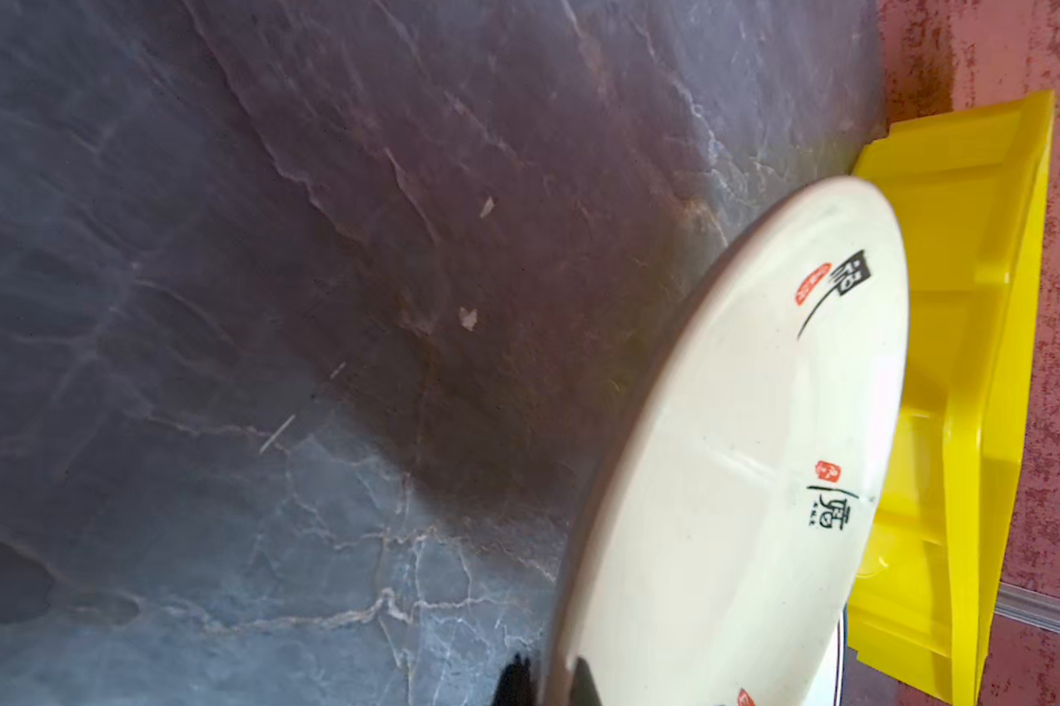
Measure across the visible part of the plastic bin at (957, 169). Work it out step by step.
Actual size ≈ 40.1 cm
Opposite edges: (907, 683), (956, 113)
Apparent size = √((956 − 907)² + (683 − 113)²) = 572 px
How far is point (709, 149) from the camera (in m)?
0.241
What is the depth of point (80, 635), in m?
0.099
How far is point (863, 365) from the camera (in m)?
0.165
